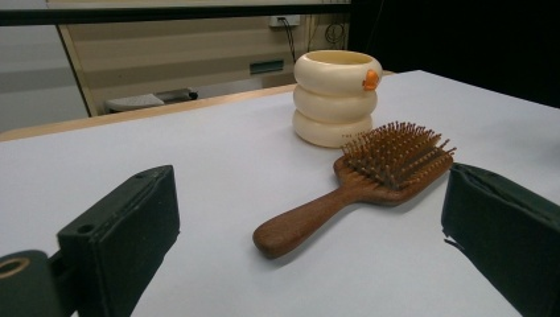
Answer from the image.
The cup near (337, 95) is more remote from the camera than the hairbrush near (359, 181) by 5.1 centimeters.
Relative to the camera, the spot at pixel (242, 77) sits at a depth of 158.4 centimeters.
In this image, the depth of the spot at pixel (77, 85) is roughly 118.1 centimeters.
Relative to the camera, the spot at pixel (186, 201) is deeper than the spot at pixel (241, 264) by 5.8 centimeters.
